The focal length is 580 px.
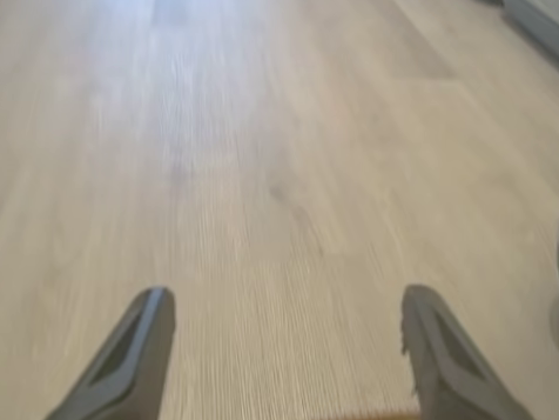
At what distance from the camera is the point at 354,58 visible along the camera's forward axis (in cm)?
141.1

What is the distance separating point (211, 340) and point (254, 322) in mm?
57

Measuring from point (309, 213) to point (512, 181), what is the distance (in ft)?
1.253

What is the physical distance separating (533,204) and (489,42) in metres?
0.759

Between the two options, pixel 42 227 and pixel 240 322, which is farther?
pixel 42 227

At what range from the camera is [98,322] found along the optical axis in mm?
696

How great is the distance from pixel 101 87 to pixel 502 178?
80.6 centimetres

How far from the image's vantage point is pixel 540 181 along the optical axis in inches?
39.57

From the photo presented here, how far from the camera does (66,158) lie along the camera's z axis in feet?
3.227

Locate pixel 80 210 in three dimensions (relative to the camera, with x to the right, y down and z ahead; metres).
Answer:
(-0.297, 0.000, 0.872)

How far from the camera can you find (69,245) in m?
0.809

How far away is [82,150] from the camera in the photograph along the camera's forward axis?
3.298 feet

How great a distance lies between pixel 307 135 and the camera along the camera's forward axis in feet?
3.570

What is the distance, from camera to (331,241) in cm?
84.0

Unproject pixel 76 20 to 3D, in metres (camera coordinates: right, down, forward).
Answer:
(-0.520, -0.485, 1.516)

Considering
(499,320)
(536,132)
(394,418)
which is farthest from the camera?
(536,132)

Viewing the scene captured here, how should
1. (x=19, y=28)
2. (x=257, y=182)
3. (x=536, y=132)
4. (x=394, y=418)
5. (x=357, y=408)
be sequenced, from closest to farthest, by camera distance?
1. (x=394, y=418)
2. (x=357, y=408)
3. (x=257, y=182)
4. (x=536, y=132)
5. (x=19, y=28)

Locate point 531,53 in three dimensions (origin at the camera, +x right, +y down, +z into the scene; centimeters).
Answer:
(65.9, -41.2, 150.1)

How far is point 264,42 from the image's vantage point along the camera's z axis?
1455 mm

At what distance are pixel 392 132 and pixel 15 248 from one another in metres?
0.694

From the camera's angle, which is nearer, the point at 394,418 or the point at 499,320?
the point at 394,418

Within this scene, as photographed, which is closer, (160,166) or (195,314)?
(195,314)

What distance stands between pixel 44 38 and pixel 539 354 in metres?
1.271
